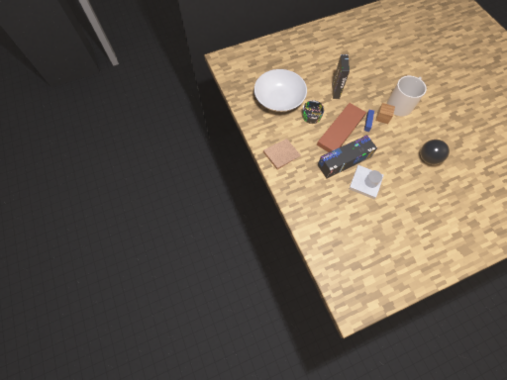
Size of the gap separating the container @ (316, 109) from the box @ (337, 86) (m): 0.07
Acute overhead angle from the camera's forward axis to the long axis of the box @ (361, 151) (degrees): 63
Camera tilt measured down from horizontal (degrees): 66
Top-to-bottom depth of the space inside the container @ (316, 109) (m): 0.03
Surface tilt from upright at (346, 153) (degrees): 90
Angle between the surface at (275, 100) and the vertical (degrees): 89
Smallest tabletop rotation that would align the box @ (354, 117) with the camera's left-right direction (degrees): 52
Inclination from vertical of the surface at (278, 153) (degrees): 81
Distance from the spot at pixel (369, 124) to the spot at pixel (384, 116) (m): 0.05
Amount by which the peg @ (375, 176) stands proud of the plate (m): 0.03
